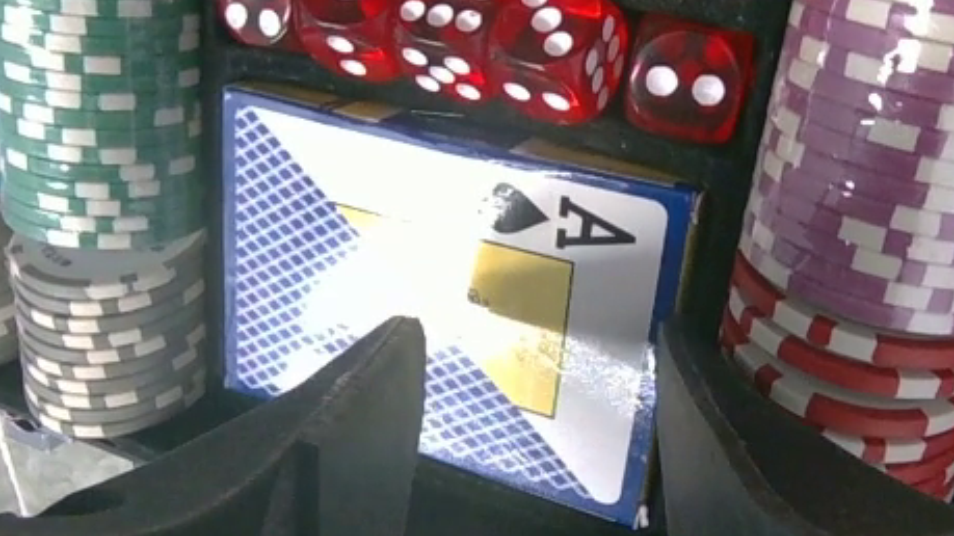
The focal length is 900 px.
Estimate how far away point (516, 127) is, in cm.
15.7
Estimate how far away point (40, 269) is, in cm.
17.2
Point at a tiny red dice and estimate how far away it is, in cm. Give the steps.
Location: (555, 65)
Edge pixels: (494, 34), (623, 66)
Size in the image = √((623 - 494)² + (66 - 34)²) = 133 px
Real size ≈ 2.1 cm
Distance = focal length · real size / size in the image = 900 · 2.1 / 133 = 14.2 cm
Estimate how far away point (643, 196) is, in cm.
14.4
